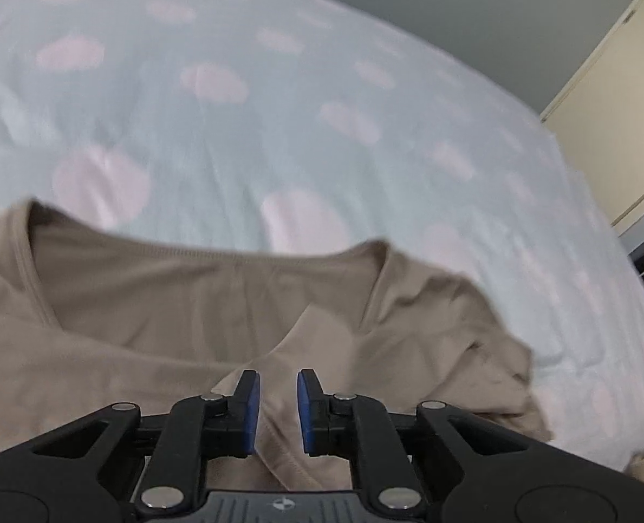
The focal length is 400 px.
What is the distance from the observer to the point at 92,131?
0.847ft

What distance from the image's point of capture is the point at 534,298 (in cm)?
40.4

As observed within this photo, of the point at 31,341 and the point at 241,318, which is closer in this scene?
the point at 31,341

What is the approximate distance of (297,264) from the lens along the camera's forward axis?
0.888 ft

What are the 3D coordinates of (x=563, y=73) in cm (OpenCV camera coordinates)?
(132.3, -102.2, 173.4)

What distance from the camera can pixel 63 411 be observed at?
0.490 ft

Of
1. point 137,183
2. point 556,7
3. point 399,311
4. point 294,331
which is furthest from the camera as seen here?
point 556,7

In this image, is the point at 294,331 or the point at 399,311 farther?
the point at 399,311

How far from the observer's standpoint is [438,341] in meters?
0.276

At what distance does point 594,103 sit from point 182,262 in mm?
2251

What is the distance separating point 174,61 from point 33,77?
0.475ft

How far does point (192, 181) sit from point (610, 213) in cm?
197.1

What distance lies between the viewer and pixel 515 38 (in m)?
1.562

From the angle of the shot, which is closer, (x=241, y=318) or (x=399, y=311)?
(x=241, y=318)

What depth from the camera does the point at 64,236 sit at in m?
0.196

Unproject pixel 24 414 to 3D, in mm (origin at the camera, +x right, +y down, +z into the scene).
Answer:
(-135, 69, 138)

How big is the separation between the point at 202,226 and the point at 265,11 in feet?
1.584

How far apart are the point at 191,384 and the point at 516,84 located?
2159mm

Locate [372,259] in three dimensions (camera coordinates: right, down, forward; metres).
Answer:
(0.037, -0.002, 0.298)

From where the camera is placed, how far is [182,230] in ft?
0.810

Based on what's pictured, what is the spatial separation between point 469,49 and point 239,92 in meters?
1.659

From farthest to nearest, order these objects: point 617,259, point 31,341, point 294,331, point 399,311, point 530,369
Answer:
point 617,259
point 530,369
point 399,311
point 294,331
point 31,341

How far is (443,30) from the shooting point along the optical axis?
150.6 cm
